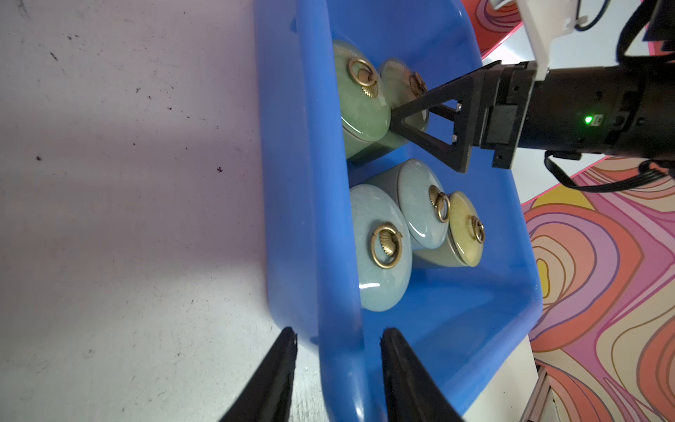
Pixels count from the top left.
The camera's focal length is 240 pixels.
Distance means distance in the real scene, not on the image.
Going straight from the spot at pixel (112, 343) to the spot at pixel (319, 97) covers 17 cm.
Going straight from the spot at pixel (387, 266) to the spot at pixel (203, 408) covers 15 cm.
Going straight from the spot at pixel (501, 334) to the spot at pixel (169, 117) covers 29 cm.
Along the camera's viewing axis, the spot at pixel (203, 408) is 15 cm out.
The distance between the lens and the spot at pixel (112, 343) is 13 cm.
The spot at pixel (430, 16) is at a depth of 33 cm.
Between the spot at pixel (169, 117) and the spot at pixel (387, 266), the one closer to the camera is the spot at pixel (387, 266).
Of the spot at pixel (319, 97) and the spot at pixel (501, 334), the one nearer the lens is the spot at pixel (319, 97).
